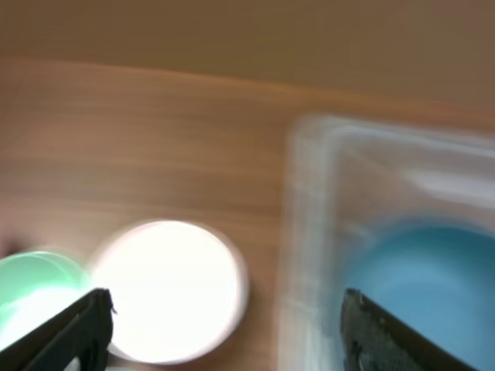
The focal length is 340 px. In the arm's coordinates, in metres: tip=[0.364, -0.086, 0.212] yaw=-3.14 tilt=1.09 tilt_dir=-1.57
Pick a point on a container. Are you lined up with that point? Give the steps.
Container: at (377, 174)
Where the gripper would land, going straight down: below the image
Offset right in the image ≈ 0.134 m
Offset up in the image ≈ 0.156 m
Image right, in the arm's axes = (cos(yaw), sin(yaw)) = (cos(-3.14), sin(-3.14)) = (-1.000, -0.002)
Image up, in the arm's axes = (-sin(yaw), cos(yaw)) = (0.002, -1.000)
Move = offset right * image right + offset up * image up = 0.134 * (-1.000, -0.002) + 0.156 * (0.002, -1.000) = (-0.134, -0.156) m
Target = tip + move = (0.364, -0.086) + (-0.134, -0.156) = (0.230, -0.242) m
Length of the move = sqrt((-0.134)^2 + (-0.156)^2) = 0.206 m
Lined up (within 0.02 m)? 0.206 >= 0.02, so no
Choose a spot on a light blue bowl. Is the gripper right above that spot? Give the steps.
Light blue bowl: at (449, 276)
Where the gripper would land, going straight down: below the image
Offset right in the image ≈ 0.201 m
Offset up in the image ≈ 0.083 m
Image right, in the arm's axes = (cos(yaw), sin(yaw)) = (cos(-3.14), sin(-3.14)) = (-1.000, -0.002)
Image up, in the arm's axes = (-sin(yaw), cos(yaw)) = (0.002, -1.000)
Move = offset right * image right + offset up * image up = 0.201 * (-1.000, -0.002) + 0.083 * (0.002, -1.000) = (-0.201, -0.083) m
Target = tip + move = (0.364, -0.086) + (-0.201, -0.083) = (0.163, -0.169) m
Length of the move = sqrt((-0.201)^2 + (-0.083)^2) = 0.217 m
Lined up (within 0.02 m)? 0.217 >= 0.02, so no
